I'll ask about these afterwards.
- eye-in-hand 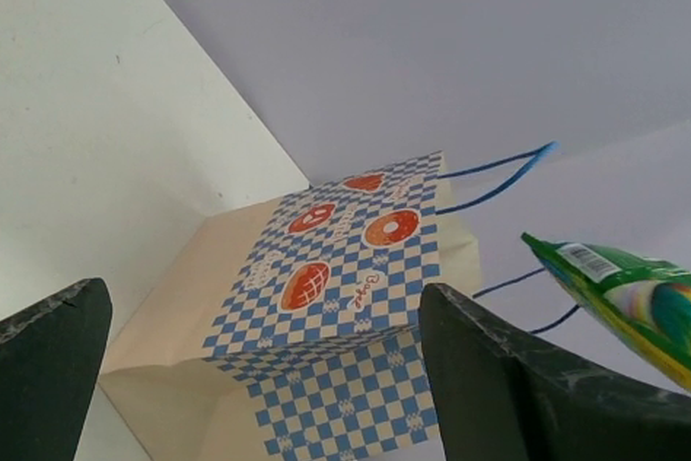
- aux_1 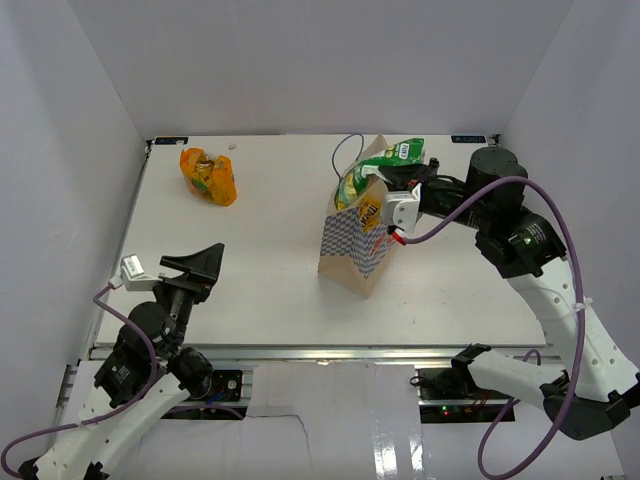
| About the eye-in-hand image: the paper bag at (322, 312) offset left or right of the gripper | 0.033 meters to the right |
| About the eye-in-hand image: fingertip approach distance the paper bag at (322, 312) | 0.127 meters |
